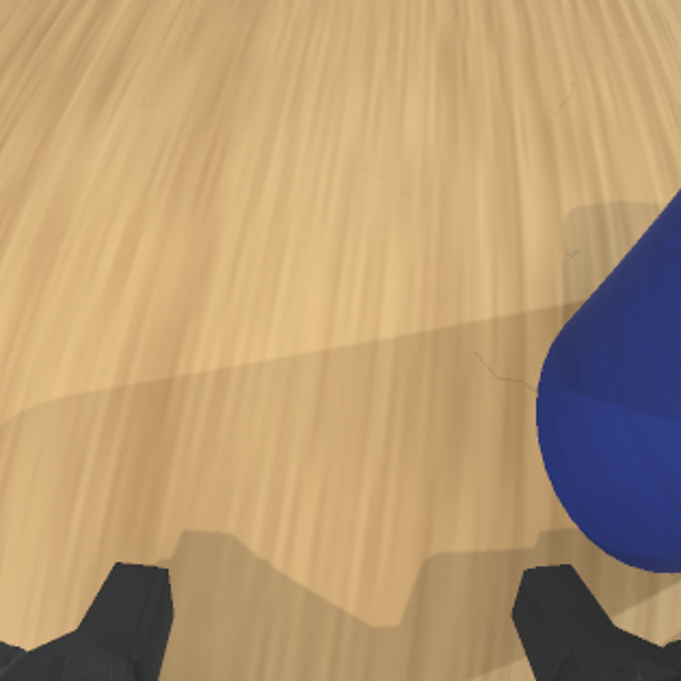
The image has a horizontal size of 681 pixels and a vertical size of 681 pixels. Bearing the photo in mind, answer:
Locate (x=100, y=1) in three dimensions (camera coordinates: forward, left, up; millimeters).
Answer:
(193, 91, 131)

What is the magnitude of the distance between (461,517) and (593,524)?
0.098 feet

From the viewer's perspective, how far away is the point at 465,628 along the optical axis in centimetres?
11.9

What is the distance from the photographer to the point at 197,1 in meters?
0.194

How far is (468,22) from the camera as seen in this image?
0.197 metres

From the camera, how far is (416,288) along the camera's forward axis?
150 millimetres

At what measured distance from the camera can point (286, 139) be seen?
6.59 inches

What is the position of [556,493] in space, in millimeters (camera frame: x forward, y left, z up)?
(131, -50, -36)

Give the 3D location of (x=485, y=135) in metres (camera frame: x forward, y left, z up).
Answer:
(0.173, -0.045, 0.062)

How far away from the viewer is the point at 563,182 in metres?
0.168

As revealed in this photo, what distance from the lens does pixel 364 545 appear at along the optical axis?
0.125m

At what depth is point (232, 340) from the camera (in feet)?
0.464

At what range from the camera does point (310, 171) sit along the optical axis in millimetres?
163
